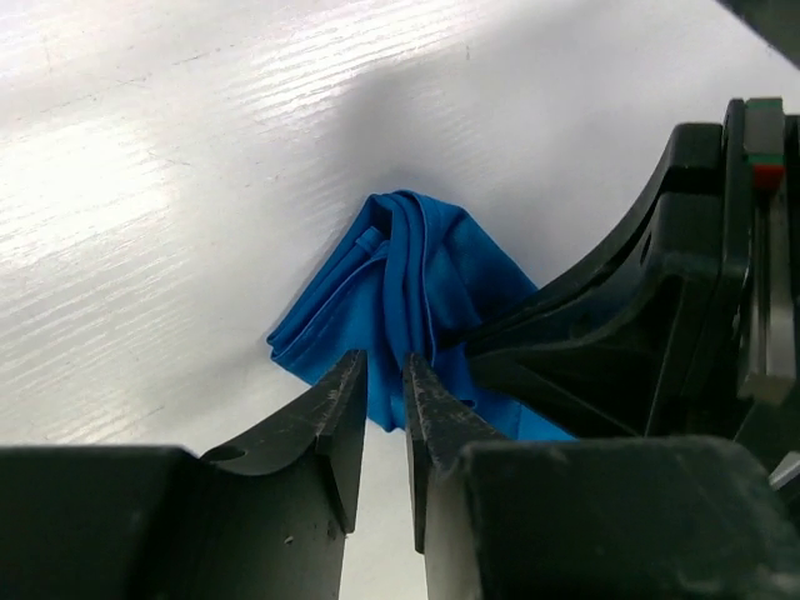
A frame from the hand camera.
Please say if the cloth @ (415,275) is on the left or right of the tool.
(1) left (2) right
2
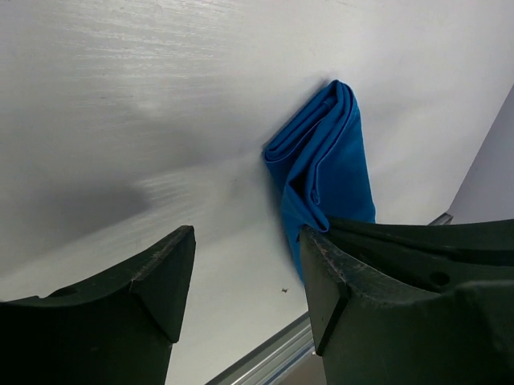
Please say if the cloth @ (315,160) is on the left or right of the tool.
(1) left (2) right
2
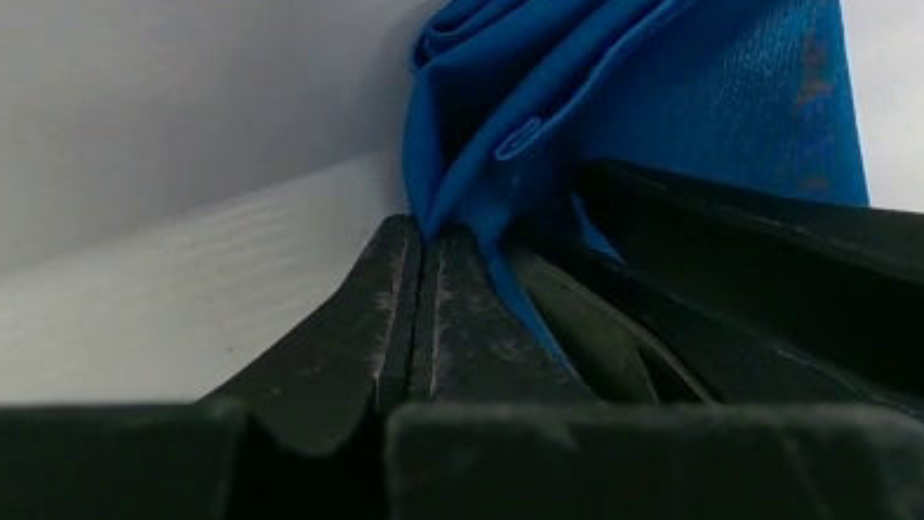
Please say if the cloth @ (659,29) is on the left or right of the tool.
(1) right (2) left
1
